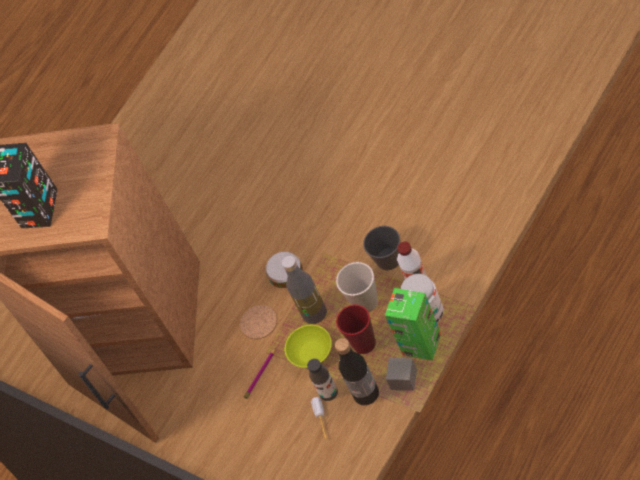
**Question:** Estimate depth: the box at x=413, y=324. Report lengths in m. Leave out the unit.
**Answer:** 3.73

**Question:** What's the distance from my viewpoint to the bottle at x=304, y=292? Report lengths in m. Leave out the unit.
**Answer:** 3.87

**Question:** How far into the scene is the cup at x=383, y=246, counting from the camera? Report lengths in m. Leave out the unit.
**Answer:** 4.04

**Question:** Between the bottle at x=304, y=292 and the cup at x=383, y=246, how far is it? Report lengths in m. Leave out the unit.
**Answer:** 0.26

**Question:** What's the camera depth reading for point x=452, y=451? Report lengths in m. Leave out the unit.
**Answer:** 4.72

**Question:** Camera-to-point x=357, y=265 range? Report lengths in m. Leave out the unit.
**Answer:** 3.92

**Question:** From the camera, how far is point x=59, y=242? Report lengths in m. Leave out the unit.
**Answer:** 3.56

